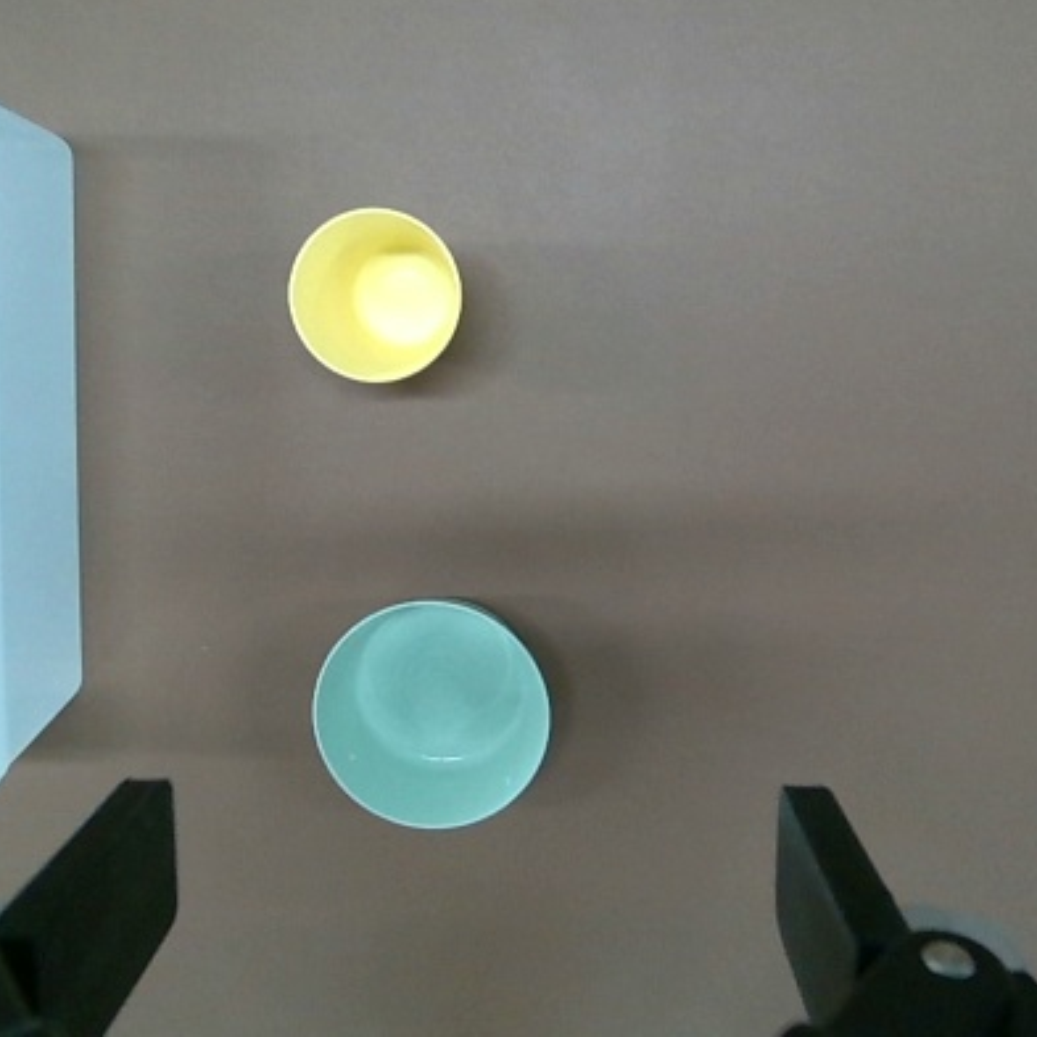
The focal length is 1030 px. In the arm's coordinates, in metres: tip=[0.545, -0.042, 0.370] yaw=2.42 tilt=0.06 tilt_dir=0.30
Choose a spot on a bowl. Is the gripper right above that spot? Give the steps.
Bowl: pixel (428, 692)
Going straight down, the gripper lands at: (550, 432)
Gap right in the image ≈ -0.069 m
Gap up in the image ≈ -0.143 m
Image right, in the arm's axes = (cos(yaw), sin(yaw)) = (cos(2.42), sin(2.42)) = (-0.751, 0.661)
Image up, in the arm's axes = (-sin(yaw), cos(yaw)) = (-0.661, -0.751)
Move = gap right * image right + gap up * image up = -0.069 * (-0.751, 0.661) + (-0.143) * (-0.661, -0.751) = (0.146, 0.062) m
Target = tip + move = (0.545, -0.042) + (0.146, 0.062) = (0.691, 0.020) m
Distance to move = sqrt(0.146^2 + 0.062^2) = 0.159 m
Lined up (within 0.02 m)? 0.159 >= 0.02, so no
